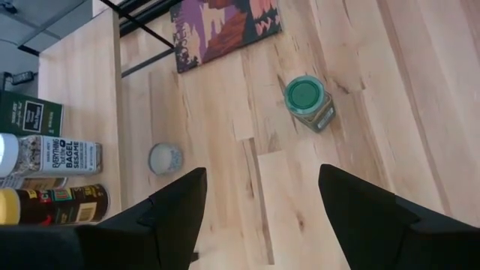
In the left-right direction, how far is the small round white container located at [164, 158] from the fingers, in inches? Digits only. Positive means right.
-5.8
How far ahead of the fingertips is the small round white container located at [164, 158], measured along the gripper's pointing direction, in inches? Digits only.
11.6
